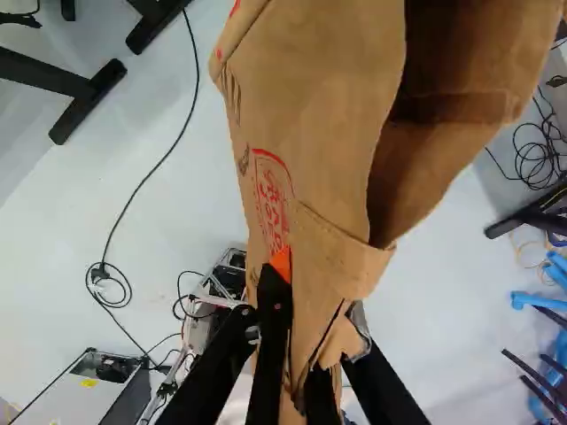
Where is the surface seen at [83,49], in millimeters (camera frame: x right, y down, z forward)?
(-1079, -893, 1042)

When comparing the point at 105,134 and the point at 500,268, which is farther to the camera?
the point at 500,268

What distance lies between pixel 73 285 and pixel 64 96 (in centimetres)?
116.7

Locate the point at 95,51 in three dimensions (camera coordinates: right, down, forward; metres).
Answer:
(-1.015, -0.875, 1.046)

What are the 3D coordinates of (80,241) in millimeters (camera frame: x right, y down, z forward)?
(-1330, 129, 1305)

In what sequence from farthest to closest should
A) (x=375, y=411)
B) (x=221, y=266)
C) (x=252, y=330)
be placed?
1. (x=221, y=266)
2. (x=252, y=330)
3. (x=375, y=411)

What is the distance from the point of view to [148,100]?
43.47 inches

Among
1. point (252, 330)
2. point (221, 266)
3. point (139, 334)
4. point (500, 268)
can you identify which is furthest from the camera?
point (139, 334)

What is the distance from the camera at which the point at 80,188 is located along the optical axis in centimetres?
122.4

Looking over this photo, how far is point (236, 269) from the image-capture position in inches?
37.12

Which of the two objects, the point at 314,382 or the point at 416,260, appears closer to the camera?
the point at 314,382

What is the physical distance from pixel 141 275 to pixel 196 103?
1.11 meters

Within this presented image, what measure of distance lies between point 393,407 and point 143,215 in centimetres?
150.9

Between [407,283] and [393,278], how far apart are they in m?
0.10

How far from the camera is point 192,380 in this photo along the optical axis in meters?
0.09

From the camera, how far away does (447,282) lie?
135.3cm

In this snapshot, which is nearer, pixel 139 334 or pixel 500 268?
pixel 500 268

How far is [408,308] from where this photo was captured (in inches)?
55.49

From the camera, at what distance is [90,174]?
1.21 meters

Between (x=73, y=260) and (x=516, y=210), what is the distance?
276.8cm

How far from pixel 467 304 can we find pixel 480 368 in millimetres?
615

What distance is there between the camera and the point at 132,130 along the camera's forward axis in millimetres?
1144

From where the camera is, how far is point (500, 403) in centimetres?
162.0
